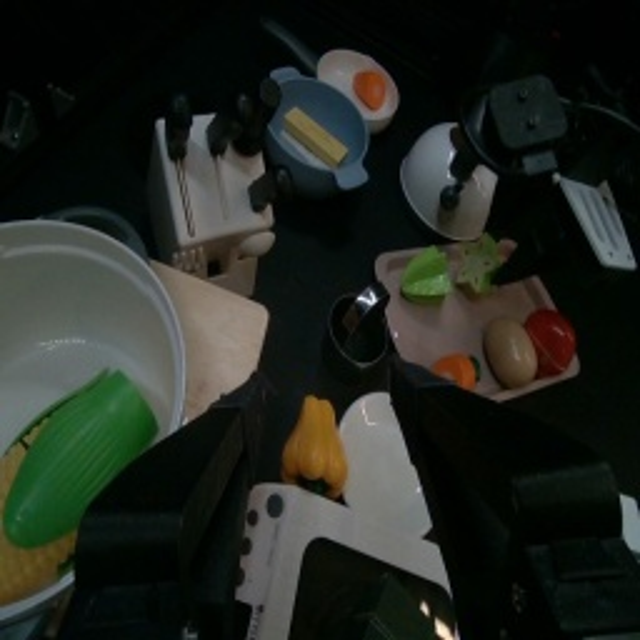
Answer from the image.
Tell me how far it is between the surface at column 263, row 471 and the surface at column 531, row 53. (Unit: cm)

58.1 cm

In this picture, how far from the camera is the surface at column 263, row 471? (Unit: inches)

14.1 in

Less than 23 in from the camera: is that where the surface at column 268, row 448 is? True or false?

true

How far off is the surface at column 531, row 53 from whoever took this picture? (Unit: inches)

22.5 in

